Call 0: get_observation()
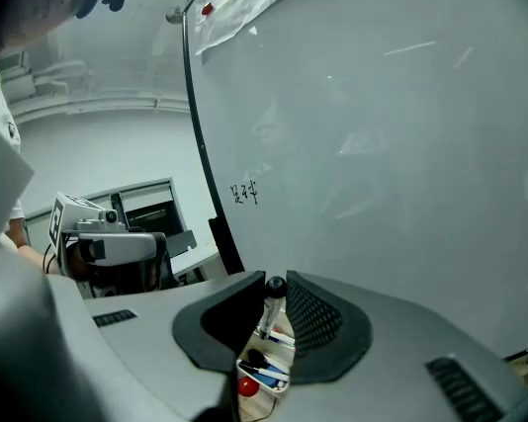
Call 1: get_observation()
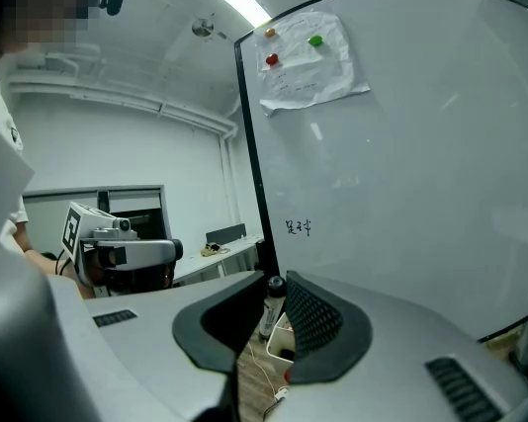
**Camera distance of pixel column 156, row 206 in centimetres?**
194.4 centimeters

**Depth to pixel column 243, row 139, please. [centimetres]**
271.1 centimeters

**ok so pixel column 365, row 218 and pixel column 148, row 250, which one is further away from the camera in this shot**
pixel column 365, row 218

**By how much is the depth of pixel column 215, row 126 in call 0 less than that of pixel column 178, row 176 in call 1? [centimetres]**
191.7 centimeters

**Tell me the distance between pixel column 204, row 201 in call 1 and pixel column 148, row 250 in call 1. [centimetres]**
243.7 centimeters

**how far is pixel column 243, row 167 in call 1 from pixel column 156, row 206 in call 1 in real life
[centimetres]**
162.1 centimeters

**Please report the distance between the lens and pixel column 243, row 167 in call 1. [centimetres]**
277.7 centimeters

